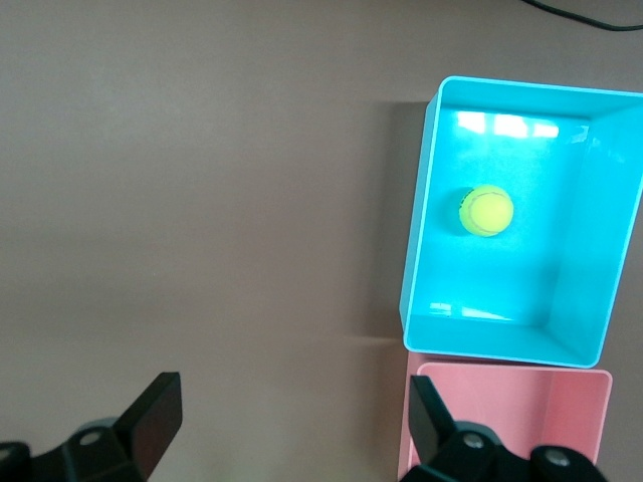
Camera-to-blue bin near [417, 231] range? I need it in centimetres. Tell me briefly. Depth: 47.6 cm.
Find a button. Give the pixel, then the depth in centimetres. I can't tell, because I don't see any button.
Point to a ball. [486, 211]
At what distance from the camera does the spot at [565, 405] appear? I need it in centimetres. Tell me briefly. Roughly 55.8 cm.
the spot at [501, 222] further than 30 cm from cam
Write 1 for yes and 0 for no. 1
